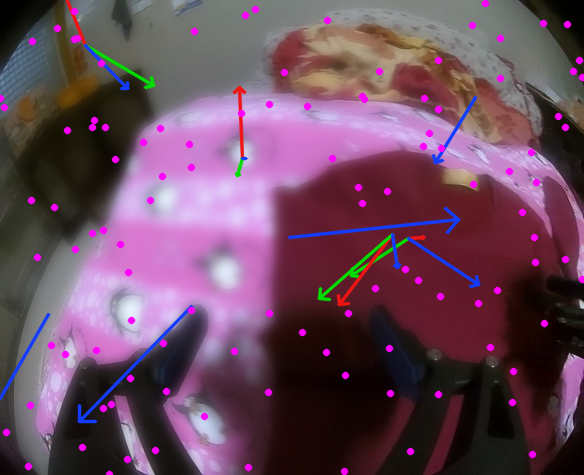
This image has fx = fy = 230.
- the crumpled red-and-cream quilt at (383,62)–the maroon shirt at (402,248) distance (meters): 0.625
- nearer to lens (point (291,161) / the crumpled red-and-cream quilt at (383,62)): point (291,161)
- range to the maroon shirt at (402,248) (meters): 0.176
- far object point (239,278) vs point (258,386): point (239,278)
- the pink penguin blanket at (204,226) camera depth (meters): 0.229
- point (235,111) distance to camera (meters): 0.260
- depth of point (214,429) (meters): 0.125
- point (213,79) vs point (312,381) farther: point (213,79)
